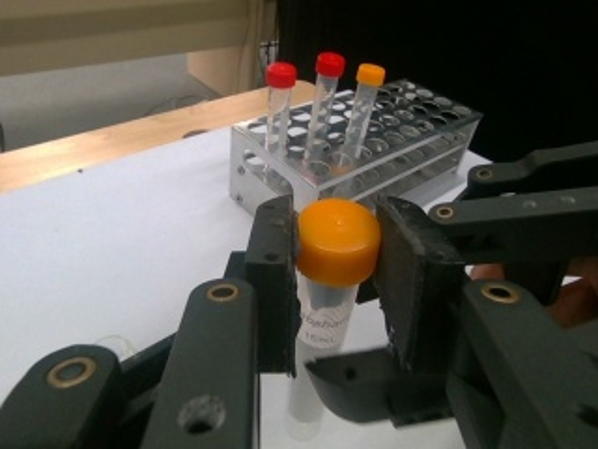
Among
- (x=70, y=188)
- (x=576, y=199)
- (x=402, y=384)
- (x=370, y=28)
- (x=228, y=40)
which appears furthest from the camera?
(x=228, y=40)

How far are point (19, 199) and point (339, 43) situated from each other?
3.966 feet

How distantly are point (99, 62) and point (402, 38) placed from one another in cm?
104.3

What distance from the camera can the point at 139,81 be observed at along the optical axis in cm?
217.1

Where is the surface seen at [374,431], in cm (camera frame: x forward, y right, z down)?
(23.3, 4.4, 11.9)

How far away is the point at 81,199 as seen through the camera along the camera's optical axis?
1.147 ft

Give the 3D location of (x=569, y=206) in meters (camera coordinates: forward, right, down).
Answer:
(0.119, 0.079, -0.005)

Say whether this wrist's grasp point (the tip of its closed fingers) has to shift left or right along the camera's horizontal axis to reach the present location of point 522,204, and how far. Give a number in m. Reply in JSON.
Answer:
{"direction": "right", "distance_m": 0.060}

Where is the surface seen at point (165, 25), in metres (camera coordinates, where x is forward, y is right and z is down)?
(1.499, -0.498, -0.743)

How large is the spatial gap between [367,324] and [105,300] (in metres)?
0.183

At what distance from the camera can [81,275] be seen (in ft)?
0.946

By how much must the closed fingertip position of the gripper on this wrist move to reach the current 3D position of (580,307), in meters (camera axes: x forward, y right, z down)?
(0.028, 0.088, 0.027)

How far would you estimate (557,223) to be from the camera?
0.121 m

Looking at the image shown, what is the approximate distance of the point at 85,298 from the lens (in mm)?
275

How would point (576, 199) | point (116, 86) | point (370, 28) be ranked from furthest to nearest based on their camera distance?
point (116, 86) → point (370, 28) → point (576, 199)

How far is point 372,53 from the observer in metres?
1.259

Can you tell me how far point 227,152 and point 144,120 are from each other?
0.481 feet

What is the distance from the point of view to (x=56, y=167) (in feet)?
1.358

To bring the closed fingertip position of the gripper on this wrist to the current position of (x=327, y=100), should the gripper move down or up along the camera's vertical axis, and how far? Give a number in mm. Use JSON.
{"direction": "up", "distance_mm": 101}

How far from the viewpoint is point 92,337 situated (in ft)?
0.834

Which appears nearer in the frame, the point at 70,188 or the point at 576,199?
the point at 576,199

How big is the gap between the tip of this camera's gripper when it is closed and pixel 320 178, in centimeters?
18.6

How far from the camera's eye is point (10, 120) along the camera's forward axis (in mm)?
1711

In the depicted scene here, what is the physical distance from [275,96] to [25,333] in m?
0.226

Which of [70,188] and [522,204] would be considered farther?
[70,188]

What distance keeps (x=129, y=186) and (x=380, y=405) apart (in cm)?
33.6

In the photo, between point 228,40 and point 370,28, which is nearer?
point 370,28
